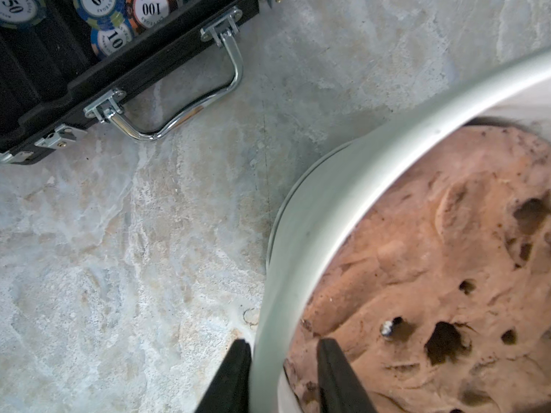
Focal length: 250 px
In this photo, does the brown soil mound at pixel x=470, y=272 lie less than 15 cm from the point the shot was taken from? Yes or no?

yes

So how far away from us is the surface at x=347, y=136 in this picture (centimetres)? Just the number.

22.0

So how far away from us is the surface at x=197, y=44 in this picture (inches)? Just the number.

7.7

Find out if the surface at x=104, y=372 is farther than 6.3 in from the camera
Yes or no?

yes

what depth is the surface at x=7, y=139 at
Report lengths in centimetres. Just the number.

19.4

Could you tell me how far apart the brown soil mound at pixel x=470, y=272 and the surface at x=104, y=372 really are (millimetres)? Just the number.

326

